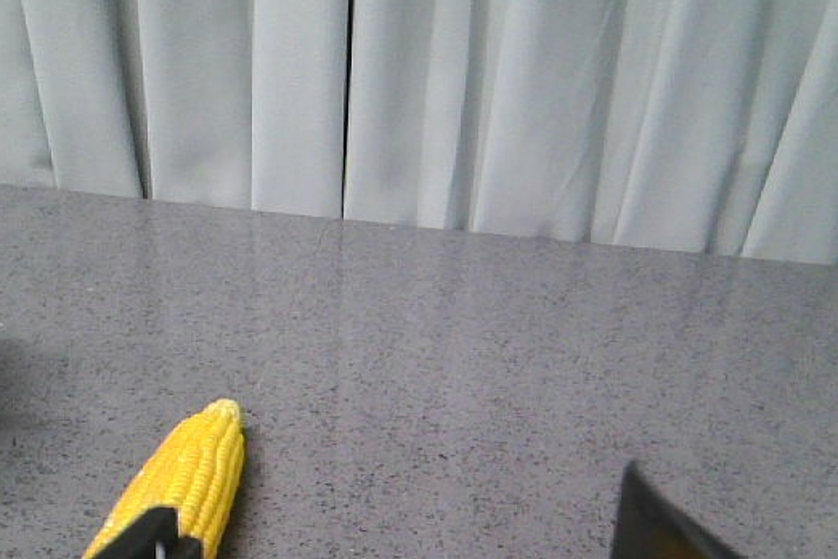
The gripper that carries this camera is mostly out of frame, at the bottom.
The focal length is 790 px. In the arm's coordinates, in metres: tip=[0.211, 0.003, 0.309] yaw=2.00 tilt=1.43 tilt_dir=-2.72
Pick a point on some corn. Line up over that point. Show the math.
Corn: pixel (177, 484)
Spot straight below the gripper: below the image
Gap right in the image ≈ -0.096 m
Gap up in the image ≈ 0.199 m
Image right, in the arm's axes = (cos(yaw), sin(yaw)) = (cos(2.00), sin(2.00)) = (-0.416, 0.909)
Image up, in the arm's axes = (-sin(yaw), cos(yaw)) = (-0.909, -0.416)
Move = gap right × image right + gap up × image up = -0.096 × (-0.416, 0.909) + 0.199 × (-0.909, -0.416) = (-0.141, -0.170) m
Goal = tip + move = (0.211, 0.003) + (-0.141, -0.170) = (0.070, -0.167) m
Distance to move = √((-0.141)² + (-0.170)²) = 0.221 m
Lined up to begin with (within 0.02 m)? 0.221 ≥ 0.02, so no
